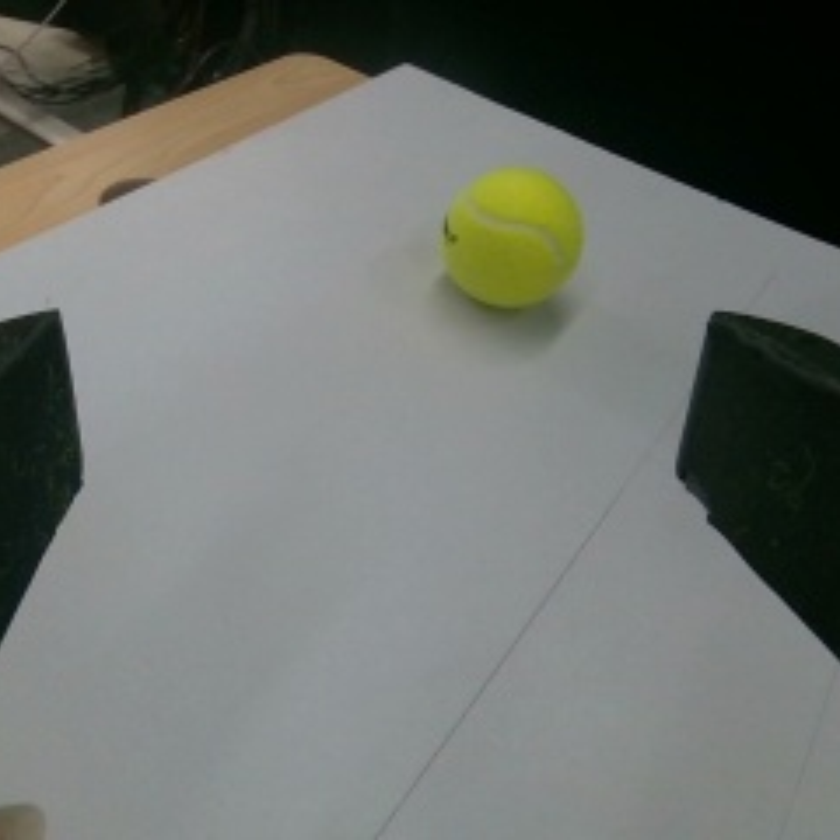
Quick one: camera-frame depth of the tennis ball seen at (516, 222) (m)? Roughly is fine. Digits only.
0.34
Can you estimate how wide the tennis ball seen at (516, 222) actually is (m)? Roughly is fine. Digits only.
0.06
